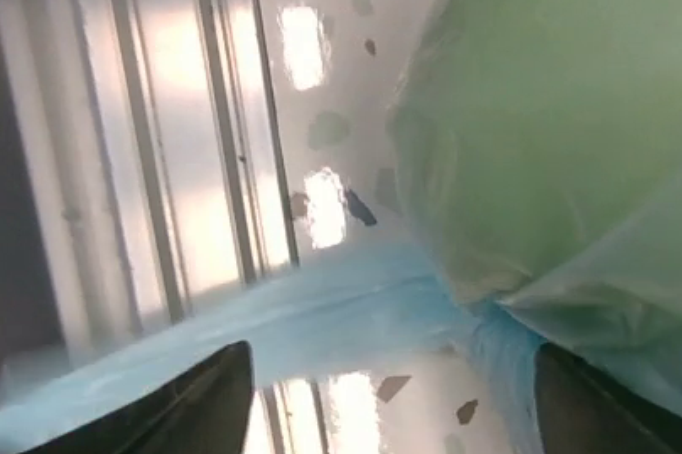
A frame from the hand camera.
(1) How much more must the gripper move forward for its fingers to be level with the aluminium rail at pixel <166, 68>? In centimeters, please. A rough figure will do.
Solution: That'd be 12 centimeters.
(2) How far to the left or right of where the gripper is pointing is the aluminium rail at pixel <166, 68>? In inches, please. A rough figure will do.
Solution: About 3 inches to the left, I think.
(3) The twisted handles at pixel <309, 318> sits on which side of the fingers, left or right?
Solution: I'm going with left.
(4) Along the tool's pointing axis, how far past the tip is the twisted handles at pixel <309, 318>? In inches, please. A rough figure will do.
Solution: 2 inches from the fingertips.
